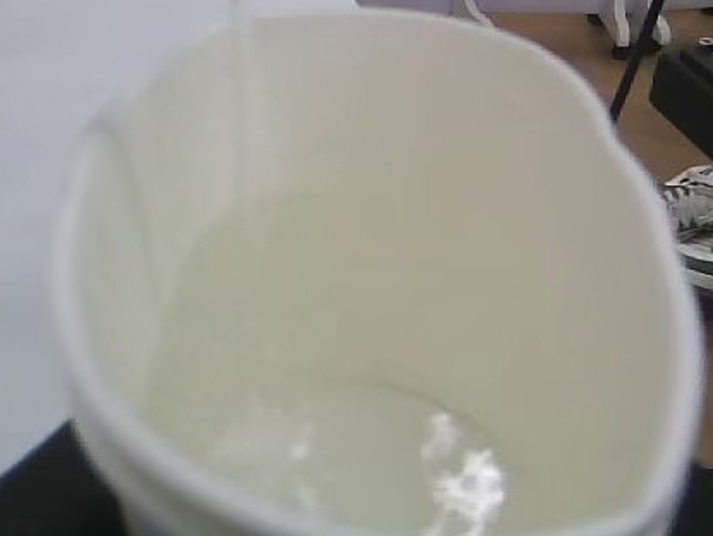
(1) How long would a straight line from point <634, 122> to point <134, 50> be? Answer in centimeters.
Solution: 155.4
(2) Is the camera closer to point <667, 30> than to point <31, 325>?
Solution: No
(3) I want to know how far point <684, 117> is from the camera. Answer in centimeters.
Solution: 35.1
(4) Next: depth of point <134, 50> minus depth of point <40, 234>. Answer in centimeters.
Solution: 11.4
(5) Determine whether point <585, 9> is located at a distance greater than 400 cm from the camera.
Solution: No
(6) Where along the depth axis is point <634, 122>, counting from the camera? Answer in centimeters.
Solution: 178.9
